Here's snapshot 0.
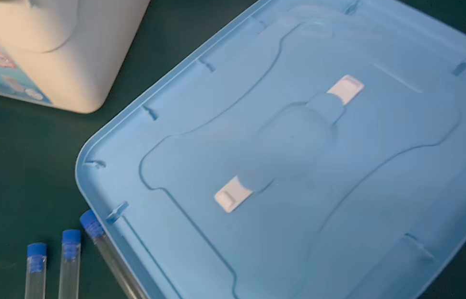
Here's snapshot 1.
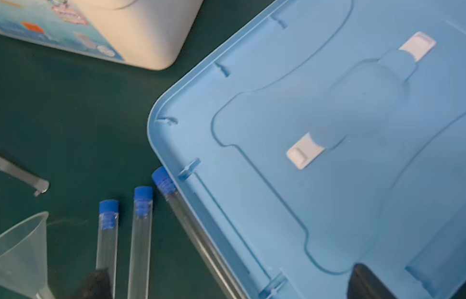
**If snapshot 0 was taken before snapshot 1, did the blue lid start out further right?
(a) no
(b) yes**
(a)

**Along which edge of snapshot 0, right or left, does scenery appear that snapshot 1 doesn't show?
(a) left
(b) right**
(b)

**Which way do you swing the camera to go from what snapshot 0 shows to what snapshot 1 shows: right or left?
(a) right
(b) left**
(b)

